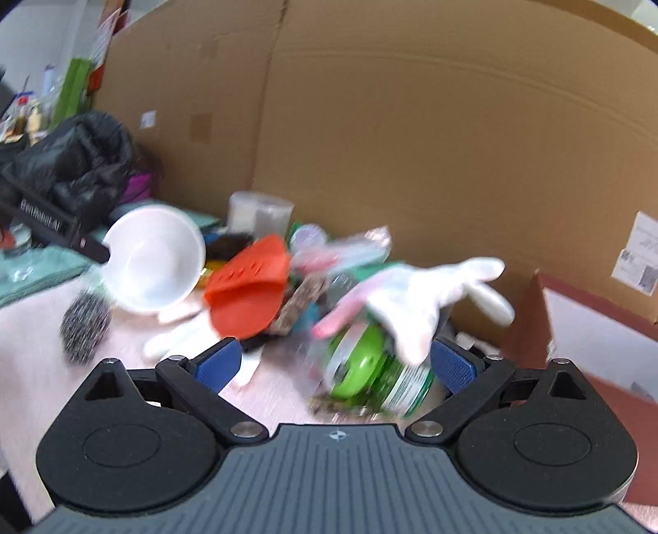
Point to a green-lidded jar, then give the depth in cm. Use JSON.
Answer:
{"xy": [370, 374], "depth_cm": 20.9}

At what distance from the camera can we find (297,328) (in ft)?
0.907

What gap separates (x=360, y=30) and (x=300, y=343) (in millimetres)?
411

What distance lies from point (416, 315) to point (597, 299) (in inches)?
10.01

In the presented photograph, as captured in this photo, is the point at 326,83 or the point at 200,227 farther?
the point at 200,227

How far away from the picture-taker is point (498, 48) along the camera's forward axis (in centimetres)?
25.9

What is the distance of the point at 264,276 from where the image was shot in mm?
269

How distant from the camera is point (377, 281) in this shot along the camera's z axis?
0.705 ft

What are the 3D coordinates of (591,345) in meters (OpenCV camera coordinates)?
(0.306, 0.094, 0.266)

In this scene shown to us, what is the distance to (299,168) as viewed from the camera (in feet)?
1.482

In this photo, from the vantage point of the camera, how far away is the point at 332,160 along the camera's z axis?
42.1 cm

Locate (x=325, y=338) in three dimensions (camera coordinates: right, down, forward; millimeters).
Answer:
(-9, 54, 228)

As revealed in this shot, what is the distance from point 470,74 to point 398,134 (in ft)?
0.411

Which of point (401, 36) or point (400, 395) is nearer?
point (400, 395)

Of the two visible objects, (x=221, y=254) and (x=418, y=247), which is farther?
(x=418, y=247)

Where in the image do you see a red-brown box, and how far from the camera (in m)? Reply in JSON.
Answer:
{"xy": [576, 329], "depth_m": 0.274}

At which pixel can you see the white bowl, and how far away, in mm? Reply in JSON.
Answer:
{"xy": [154, 257], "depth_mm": 300}

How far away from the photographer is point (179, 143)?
571 millimetres

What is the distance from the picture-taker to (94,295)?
0.218 meters

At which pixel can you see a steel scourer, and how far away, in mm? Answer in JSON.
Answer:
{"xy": [84, 325], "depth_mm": 196}

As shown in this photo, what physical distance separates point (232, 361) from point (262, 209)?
0.313 metres
